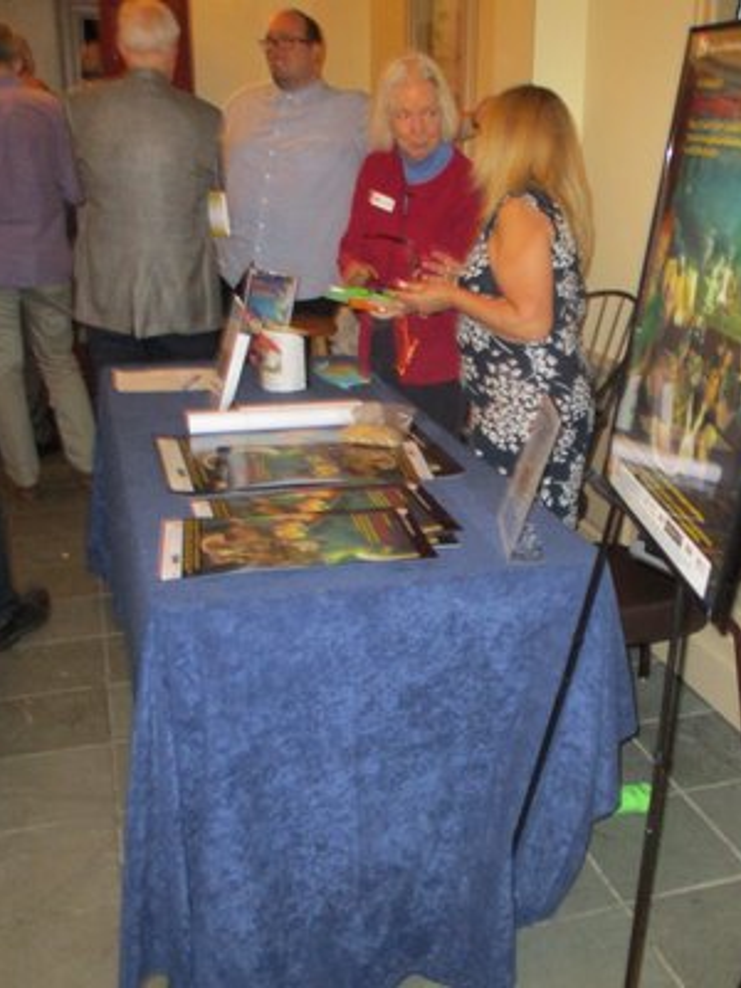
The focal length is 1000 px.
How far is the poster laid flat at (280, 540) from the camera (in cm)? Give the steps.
Endpoints: (161, 550), (419, 528)
Real span ≈ 37.8 cm
Span in pixels = √((419 - 161)² + (550 - 528)²) = 259 px
Depth = focal length × real span / span in pixels = 1000 × 37.8 / 259 = 145.9 cm
